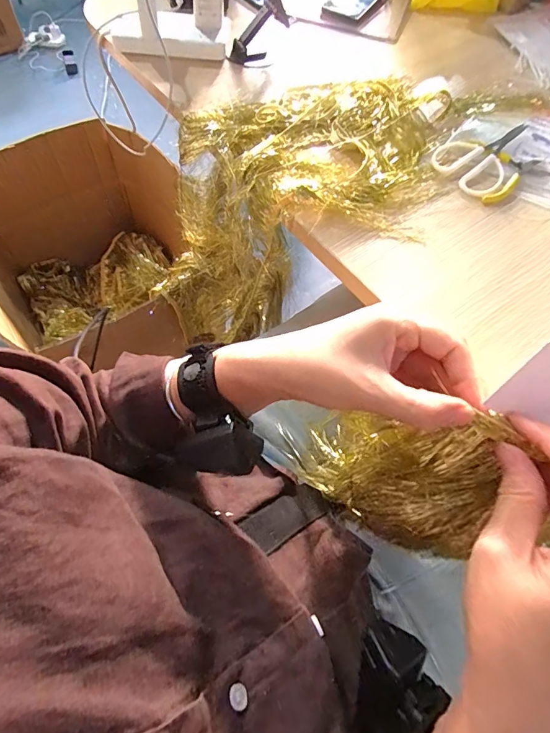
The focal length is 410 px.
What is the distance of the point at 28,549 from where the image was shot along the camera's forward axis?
20.1 centimetres

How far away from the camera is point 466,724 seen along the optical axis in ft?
0.80

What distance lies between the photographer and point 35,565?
202 millimetres

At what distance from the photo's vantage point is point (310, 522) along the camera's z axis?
0.40 metres

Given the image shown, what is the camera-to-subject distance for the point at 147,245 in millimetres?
1068

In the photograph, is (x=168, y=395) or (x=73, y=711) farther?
(x=168, y=395)

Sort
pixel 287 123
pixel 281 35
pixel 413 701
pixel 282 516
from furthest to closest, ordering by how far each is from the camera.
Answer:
pixel 281 35
pixel 287 123
pixel 282 516
pixel 413 701

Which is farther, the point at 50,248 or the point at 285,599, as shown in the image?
the point at 50,248

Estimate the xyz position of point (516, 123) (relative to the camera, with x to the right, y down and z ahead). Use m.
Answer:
(0.326, -0.337, 0.554)

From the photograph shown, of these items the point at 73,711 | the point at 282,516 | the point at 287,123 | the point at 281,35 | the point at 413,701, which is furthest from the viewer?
the point at 281,35

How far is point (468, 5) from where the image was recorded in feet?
2.33

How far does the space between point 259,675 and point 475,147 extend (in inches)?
23.28

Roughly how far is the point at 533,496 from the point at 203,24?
71.4cm

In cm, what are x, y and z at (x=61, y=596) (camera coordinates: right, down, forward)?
(-10.4, 10.6, 20.8)

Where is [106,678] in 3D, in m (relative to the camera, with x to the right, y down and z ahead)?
(-0.083, 0.145, 0.219)

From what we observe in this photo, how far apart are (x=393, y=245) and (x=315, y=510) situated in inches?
11.35

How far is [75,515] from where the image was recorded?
0.767 feet

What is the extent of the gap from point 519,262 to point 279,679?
44.6 centimetres

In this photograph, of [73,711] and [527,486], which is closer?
[73,711]

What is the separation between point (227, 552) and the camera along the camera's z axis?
1.044 ft

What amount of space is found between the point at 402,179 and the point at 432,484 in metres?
0.37

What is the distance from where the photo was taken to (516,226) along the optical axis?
498mm

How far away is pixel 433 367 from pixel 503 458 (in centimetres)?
6.6
